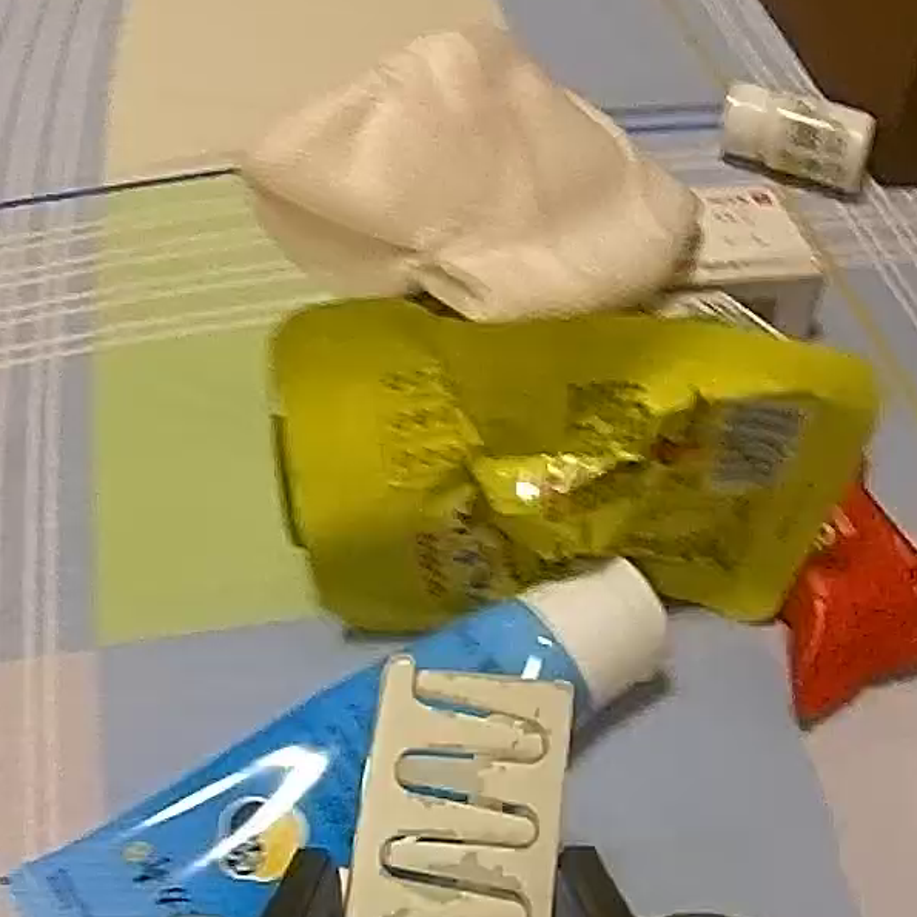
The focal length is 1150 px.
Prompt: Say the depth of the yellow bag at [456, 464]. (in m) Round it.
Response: ~0.21 meters

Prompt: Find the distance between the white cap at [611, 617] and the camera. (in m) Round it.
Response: ~0.22 meters

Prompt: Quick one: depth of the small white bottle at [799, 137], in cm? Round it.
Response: ~33 centimeters

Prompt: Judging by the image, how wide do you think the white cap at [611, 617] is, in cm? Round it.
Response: ~2 centimeters

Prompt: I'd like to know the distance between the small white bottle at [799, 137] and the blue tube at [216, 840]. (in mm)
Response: ~275 millimeters

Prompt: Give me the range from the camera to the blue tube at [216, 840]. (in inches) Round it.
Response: ~9 inches

